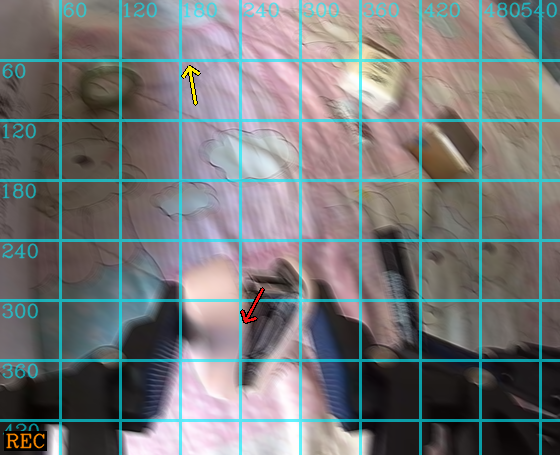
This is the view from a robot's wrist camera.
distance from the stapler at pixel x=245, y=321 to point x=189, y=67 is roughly 23.6 centimeters
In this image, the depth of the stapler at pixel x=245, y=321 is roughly 10.3 centimeters.
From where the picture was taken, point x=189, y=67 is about 26.0 centimeters away.
